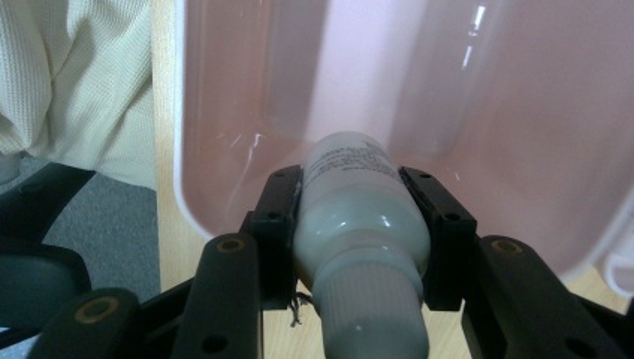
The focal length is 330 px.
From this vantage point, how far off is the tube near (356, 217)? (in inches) About 2.8 inches.
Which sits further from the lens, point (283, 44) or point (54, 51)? Point (54, 51).
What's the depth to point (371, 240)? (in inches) About 2.7 inches.
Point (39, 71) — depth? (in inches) About 9.3 inches.
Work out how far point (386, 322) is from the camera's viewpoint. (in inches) About 2.2 inches.
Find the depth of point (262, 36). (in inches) About 8.0 inches.
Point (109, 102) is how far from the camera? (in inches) About 10.2 inches.
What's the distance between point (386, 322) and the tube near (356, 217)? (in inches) About 0.9 inches.
